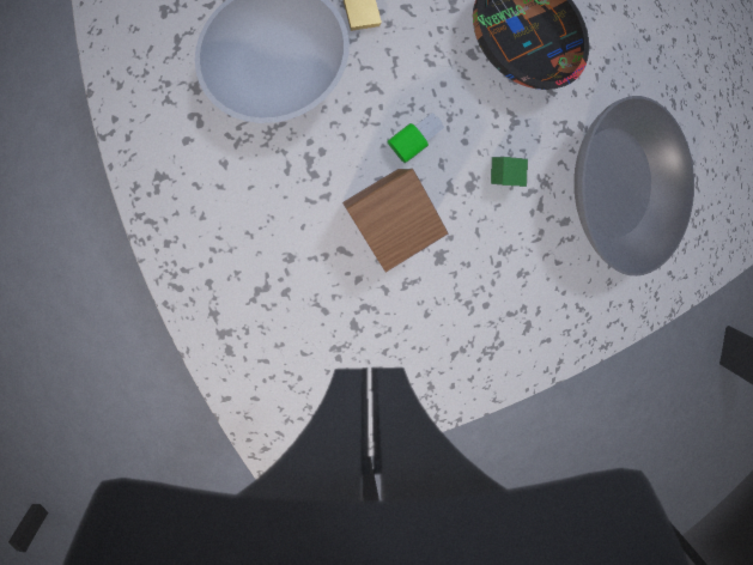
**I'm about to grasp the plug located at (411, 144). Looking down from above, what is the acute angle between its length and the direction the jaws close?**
~38 deg

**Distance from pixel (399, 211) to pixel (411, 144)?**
~4.9cm

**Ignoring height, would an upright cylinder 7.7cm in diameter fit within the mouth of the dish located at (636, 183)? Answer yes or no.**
Yes

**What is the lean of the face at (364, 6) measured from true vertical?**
~90 deg

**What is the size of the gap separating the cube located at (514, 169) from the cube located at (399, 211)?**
~5.1cm

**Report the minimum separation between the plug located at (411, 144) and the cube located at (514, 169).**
~4.0cm

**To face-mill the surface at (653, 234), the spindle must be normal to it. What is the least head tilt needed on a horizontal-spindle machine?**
~37 deg

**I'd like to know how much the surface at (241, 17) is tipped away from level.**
~53 deg

